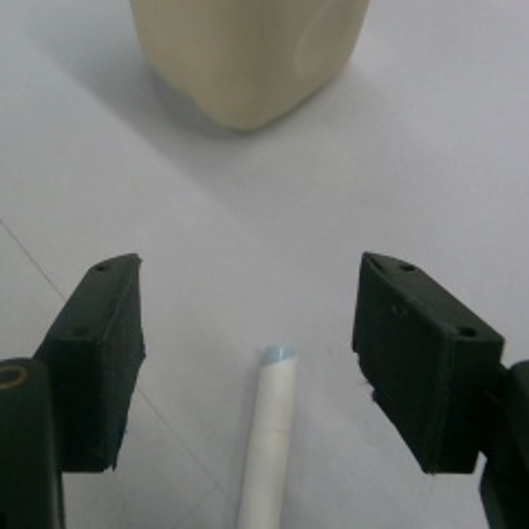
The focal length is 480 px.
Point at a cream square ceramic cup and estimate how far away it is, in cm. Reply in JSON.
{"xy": [247, 54], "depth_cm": 16.5}
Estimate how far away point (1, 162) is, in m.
0.21
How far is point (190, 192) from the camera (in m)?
0.20
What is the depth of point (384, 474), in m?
0.16
